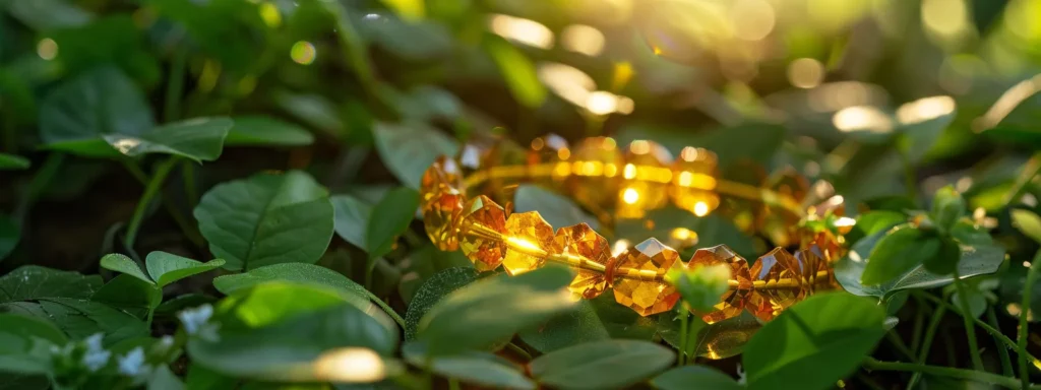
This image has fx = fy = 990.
(1) How far is the point at (254,49) from me, looking through this camera (millimeters)?
Solution: around 238 mm
(2) So how far away from us is the green leaf at (296,346) in this picture (millimeters)?
Solution: around 125 mm
(3) Let me check the distance from the heart-shaped leaf at (266,220) to the plant stem at (968,322). Give it in millimeters.
Solution: around 117 mm
(4) Give the 3D distance separating the faceted bead at (646,287) and the green leaf at (296,346). Give it in millimeters.
Solution: around 62 mm
